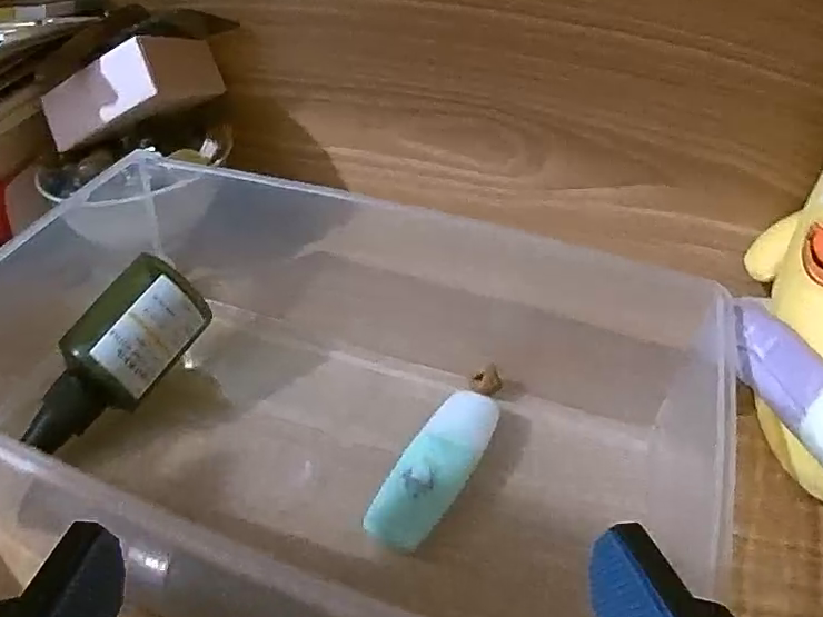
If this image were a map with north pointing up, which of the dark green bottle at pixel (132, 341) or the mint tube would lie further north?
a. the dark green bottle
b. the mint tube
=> a.
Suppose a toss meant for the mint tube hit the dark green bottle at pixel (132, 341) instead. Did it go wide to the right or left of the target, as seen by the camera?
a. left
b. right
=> a.
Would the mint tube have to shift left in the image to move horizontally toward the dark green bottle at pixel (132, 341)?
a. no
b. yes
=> b.
